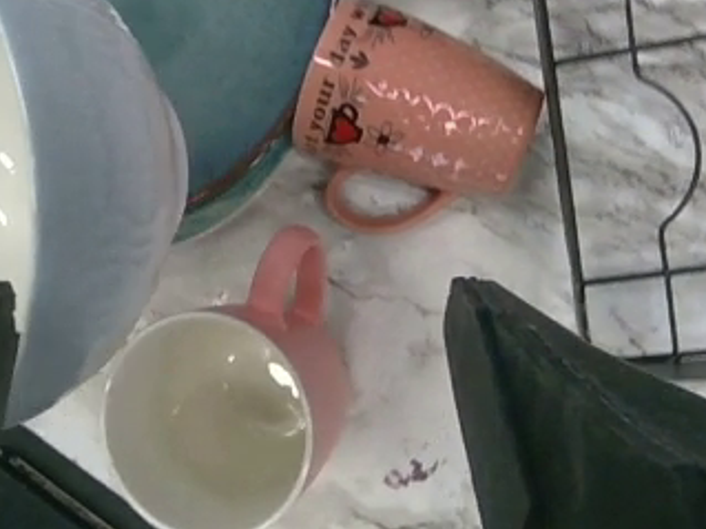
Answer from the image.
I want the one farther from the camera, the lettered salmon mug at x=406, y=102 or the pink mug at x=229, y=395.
The pink mug.
